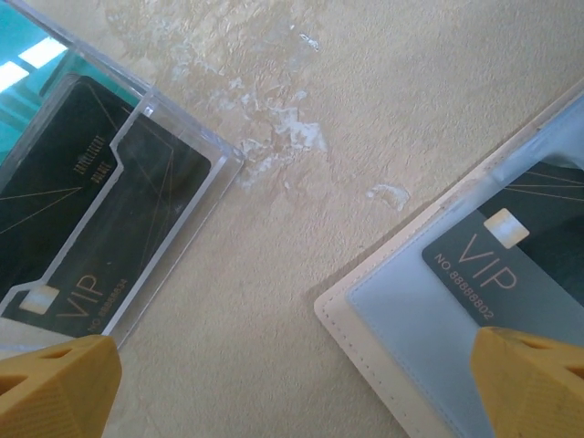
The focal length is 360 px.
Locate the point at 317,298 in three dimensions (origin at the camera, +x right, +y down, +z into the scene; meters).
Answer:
(0.011, 0.031, 0.134)

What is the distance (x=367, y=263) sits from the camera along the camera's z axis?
132mm

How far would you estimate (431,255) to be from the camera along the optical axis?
12.4 cm

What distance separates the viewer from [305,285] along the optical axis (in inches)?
5.35

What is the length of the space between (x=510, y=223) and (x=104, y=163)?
0.449 ft

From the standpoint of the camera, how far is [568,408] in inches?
2.49

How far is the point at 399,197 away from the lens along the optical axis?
13.3 centimetres

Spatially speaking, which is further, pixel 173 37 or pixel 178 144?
pixel 173 37

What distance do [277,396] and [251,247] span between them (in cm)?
5.7

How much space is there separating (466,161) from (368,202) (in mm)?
38

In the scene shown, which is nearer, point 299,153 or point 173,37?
point 299,153

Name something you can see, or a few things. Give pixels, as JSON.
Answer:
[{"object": "clear case", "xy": [182, 173]}]

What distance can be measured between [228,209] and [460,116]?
9.8 cm

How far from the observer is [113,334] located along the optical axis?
0.148 meters

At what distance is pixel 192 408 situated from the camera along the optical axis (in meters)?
0.138

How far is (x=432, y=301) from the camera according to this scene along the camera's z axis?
4.83 inches

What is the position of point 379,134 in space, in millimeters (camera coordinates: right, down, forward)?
(36, -32, 140)
